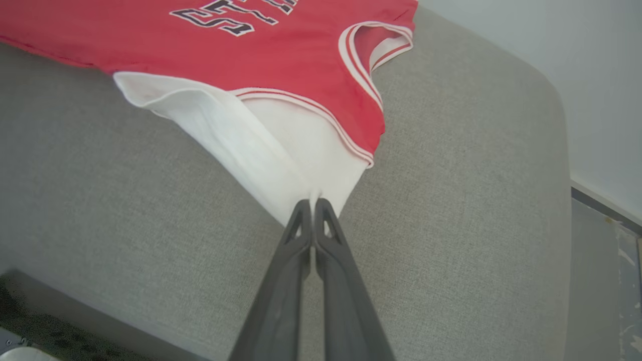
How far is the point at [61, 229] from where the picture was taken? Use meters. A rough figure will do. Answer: roughly 0.18 m
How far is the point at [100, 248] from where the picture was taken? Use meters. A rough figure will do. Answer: roughly 0.18 m
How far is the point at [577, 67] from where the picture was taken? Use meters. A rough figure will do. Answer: roughly 0.46 m
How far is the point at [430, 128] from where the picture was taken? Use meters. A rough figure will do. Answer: roughly 0.27 m
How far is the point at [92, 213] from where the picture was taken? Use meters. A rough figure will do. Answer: roughly 0.19 m
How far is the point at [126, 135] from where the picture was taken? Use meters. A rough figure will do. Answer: roughly 0.20 m
